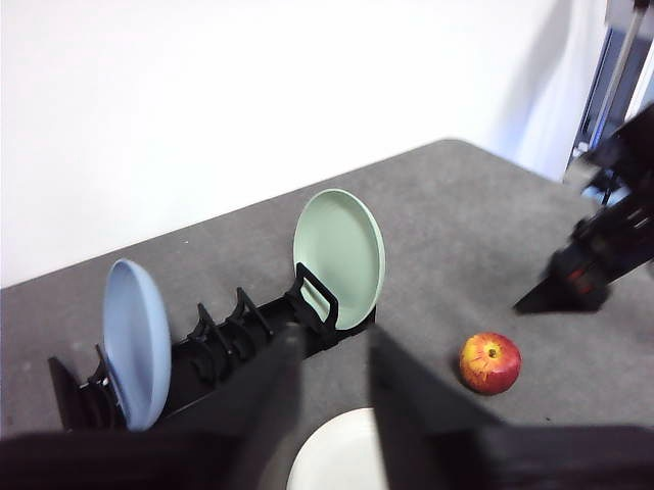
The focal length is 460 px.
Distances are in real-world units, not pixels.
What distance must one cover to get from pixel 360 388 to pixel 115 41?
1.982 ft

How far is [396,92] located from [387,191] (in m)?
0.232

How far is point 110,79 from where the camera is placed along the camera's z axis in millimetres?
700

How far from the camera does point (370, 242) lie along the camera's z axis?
2.016 feet

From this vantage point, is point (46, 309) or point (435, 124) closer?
point (46, 309)

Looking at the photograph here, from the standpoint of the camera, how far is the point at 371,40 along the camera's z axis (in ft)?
3.051

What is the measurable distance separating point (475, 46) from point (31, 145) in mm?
946

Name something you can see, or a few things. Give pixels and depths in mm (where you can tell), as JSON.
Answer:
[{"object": "apple", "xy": [491, 362], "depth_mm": 562}, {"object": "rack", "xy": [215, 342]}, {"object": "plate", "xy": [342, 459], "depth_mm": 521}]

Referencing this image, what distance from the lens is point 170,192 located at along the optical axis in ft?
2.779

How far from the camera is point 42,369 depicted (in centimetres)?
63.2

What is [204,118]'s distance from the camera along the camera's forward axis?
2.670 ft

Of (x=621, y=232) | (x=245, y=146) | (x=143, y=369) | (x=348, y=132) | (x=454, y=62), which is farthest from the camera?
(x=454, y=62)

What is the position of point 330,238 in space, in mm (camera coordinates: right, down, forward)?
(-6, -11, 688)

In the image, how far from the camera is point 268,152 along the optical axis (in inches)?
36.38

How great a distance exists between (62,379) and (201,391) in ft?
0.519

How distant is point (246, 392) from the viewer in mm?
91

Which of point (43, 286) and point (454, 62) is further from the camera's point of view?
point (454, 62)

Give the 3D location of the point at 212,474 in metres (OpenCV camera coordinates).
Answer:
(-0.017, 0.031, 0.064)
